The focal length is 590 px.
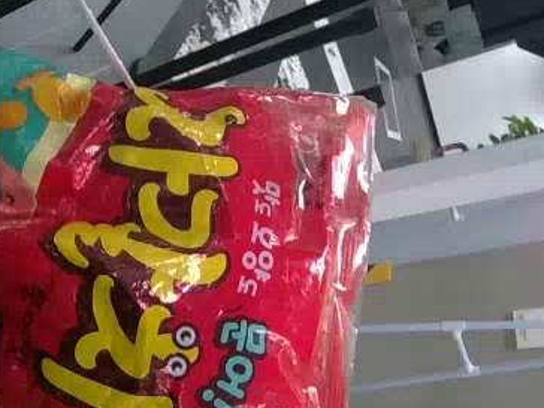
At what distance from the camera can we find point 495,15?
1.578 m

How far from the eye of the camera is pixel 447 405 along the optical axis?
139.4 centimetres

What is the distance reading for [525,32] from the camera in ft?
5.145

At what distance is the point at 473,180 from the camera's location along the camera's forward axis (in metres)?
0.253

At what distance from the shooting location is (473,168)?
0.830 feet

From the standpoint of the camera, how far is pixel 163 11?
2.555 metres

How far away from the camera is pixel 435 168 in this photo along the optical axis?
261 mm

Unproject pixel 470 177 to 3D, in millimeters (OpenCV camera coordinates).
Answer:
(80, -10, 252)

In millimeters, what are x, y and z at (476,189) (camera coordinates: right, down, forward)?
(83, -6, 255)

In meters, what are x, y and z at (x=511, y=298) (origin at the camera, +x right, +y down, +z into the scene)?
(0.621, 0.250, 1.600)

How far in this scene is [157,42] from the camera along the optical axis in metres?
2.442

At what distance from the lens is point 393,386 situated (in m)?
1.416
